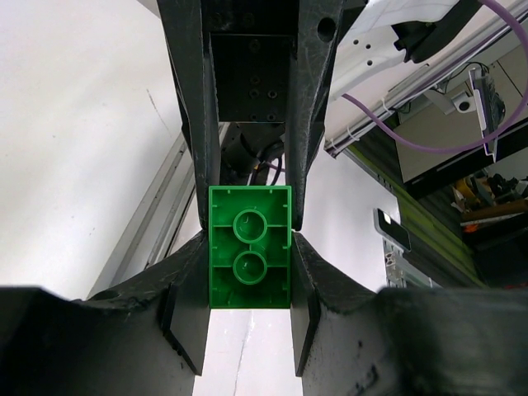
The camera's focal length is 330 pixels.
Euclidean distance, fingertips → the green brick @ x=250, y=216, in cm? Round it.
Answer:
The distance from the fingertips to the green brick @ x=250, y=216 is 2 centimeters.
